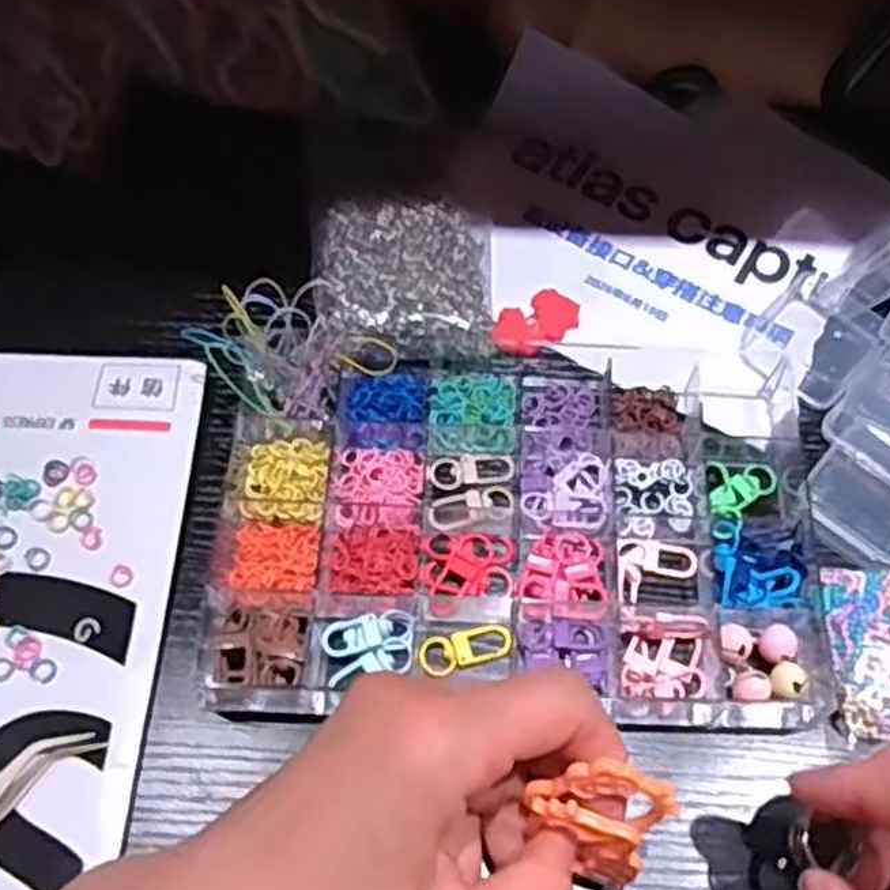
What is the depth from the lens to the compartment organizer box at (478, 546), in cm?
33.6
